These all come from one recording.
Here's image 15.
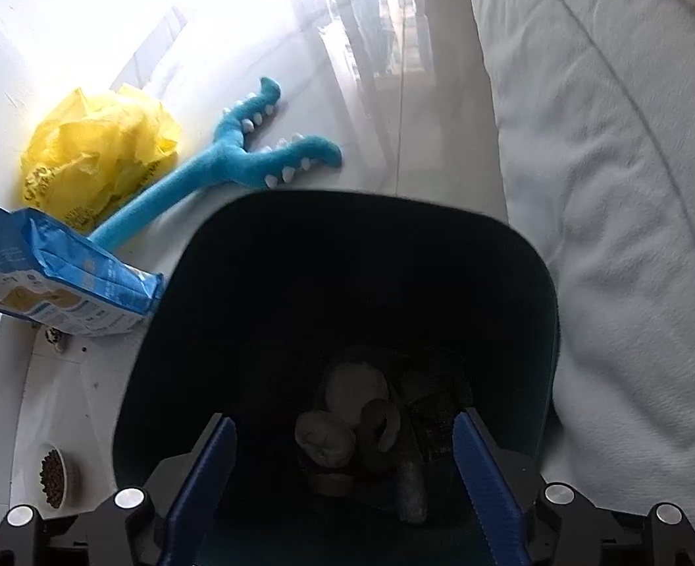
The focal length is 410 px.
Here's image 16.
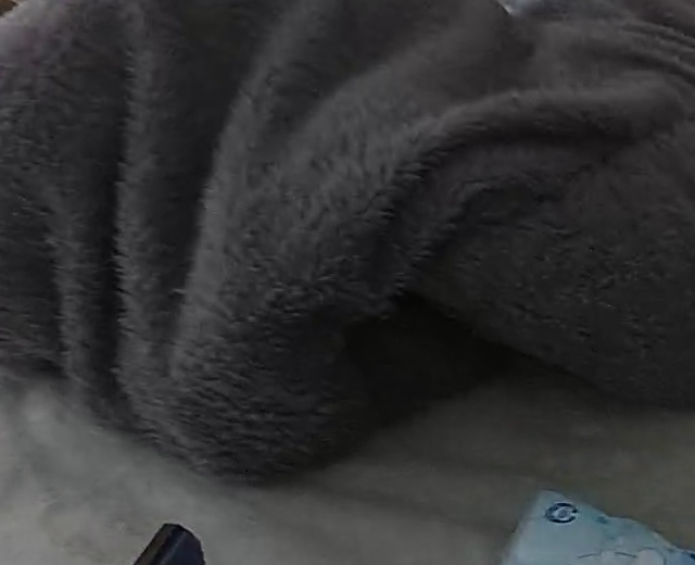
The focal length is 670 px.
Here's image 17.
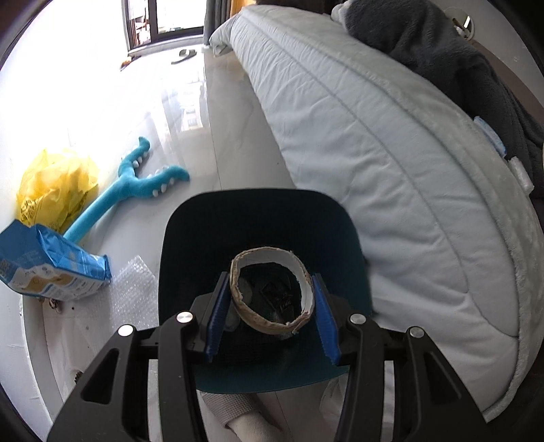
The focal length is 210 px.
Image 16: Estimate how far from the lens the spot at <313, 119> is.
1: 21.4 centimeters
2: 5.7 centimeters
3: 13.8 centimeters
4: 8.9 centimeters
1
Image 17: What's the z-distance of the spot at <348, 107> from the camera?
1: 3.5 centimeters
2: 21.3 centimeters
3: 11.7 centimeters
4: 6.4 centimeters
2
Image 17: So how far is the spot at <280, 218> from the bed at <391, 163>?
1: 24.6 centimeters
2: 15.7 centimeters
2
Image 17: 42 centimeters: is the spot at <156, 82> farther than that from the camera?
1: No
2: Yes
2
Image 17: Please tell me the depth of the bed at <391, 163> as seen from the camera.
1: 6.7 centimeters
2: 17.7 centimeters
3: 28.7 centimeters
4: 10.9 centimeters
2
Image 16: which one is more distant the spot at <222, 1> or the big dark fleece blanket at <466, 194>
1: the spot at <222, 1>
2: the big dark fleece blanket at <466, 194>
1
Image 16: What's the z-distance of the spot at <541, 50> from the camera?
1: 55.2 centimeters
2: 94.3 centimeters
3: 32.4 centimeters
3
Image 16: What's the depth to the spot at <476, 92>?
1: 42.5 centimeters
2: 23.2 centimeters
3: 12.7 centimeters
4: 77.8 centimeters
2
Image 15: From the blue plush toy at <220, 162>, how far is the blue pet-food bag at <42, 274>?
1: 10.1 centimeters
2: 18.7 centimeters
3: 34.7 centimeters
3
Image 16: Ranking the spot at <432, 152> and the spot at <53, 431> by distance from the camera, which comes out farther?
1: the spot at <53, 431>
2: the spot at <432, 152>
1
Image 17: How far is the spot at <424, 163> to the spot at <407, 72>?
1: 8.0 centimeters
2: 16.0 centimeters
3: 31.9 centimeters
2
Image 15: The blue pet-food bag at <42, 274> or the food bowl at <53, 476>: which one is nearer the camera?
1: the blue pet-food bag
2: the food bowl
1
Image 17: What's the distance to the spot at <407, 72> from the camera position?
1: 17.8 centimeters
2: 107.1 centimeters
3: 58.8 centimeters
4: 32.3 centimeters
1
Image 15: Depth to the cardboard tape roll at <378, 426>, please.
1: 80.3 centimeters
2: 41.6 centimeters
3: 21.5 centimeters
2
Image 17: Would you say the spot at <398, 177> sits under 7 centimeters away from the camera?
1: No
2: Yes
1
